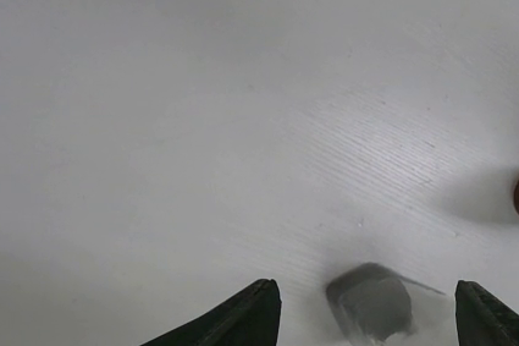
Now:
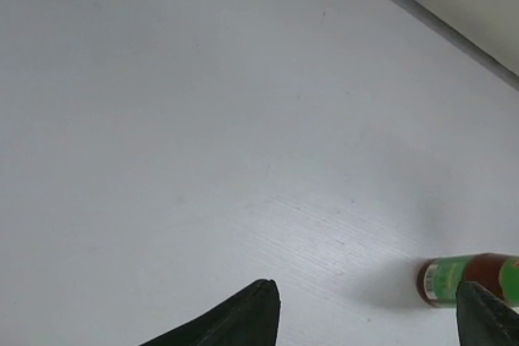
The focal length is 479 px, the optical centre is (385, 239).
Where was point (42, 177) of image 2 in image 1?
[100, 56]
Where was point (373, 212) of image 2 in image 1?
[468, 109]
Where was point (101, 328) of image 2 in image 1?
[171, 228]
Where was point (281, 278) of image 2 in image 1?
[362, 182]
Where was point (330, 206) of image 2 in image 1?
[419, 100]
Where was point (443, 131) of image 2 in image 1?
out of view
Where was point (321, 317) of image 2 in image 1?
[405, 228]
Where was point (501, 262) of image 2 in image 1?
out of view
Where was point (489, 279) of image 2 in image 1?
out of view
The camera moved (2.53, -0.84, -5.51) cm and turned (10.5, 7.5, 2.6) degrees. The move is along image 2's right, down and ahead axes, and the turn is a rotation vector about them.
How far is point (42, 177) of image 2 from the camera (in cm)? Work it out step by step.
In image 1: (100, 56)
Lens distortion: too large to triangulate
Depth by eye ≈ 35.9 cm
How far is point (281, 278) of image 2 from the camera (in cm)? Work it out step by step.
In image 1: (362, 182)
Lens distortion: small
With the camera's turn undone = (362, 182) rotated by (-10.5, -7.5, -2.6) degrees = (298, 273)
Parallax in x = 298 - 281 = 17 px
Pixels from centre = 298 - 385 = -87 px
Depth = (focal length * move right - pixels from centre * move ahead) / parallax = (479 * 2.53 - (-87) * (-5.51)) / 17 = (1211.87 - 479.37) / 17 = 732.5 / 17 = 43.1 cm
